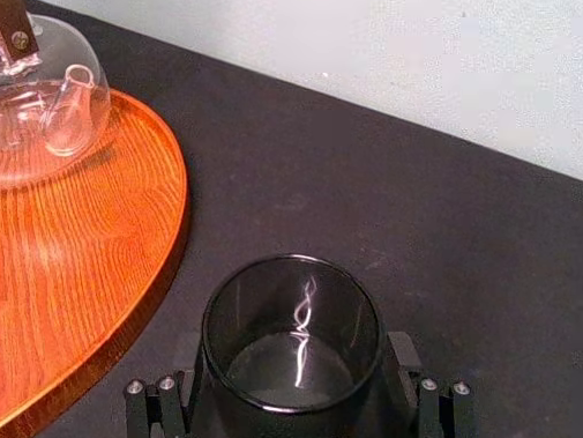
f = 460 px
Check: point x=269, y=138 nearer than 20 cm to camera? No
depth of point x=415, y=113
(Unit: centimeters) 36.8
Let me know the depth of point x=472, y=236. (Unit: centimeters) 27.6
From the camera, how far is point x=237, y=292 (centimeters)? 18.8
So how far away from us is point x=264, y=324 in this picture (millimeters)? 215
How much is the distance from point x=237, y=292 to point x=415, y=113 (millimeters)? 247
